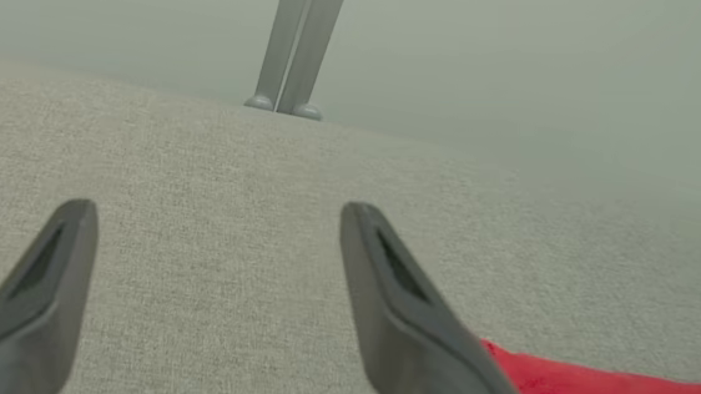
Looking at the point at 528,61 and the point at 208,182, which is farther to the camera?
the point at 528,61

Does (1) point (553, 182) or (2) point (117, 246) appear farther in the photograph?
(1) point (553, 182)

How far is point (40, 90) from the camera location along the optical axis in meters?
0.389

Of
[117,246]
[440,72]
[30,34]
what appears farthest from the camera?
[440,72]

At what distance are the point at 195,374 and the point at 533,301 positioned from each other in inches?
7.88

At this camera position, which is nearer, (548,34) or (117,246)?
(117,246)

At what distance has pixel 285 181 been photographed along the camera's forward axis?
382 mm

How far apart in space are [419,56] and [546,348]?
570mm

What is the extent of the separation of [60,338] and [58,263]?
0.036 ft

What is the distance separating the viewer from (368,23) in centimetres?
79.8

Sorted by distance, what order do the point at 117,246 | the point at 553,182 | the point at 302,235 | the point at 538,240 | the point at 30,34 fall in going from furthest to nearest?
the point at 30,34, the point at 553,182, the point at 538,240, the point at 302,235, the point at 117,246

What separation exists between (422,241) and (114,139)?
19.6cm

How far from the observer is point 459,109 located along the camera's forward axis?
2.942 feet

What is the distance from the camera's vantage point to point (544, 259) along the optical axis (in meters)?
0.406

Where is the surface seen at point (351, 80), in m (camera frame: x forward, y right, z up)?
(0.837, -0.001, 0.156)

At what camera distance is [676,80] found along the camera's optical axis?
3.105 ft

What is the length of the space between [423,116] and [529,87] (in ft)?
0.467

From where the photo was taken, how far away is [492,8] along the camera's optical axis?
2.697ft

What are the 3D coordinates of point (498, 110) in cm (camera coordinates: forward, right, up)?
(91.0, 19.6, 12.0)

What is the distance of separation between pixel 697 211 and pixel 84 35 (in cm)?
66.3

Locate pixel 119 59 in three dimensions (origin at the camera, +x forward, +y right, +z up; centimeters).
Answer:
(74.2, -29.3, 17.9)

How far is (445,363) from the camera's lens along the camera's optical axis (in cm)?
8.0

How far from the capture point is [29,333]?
0.071 metres
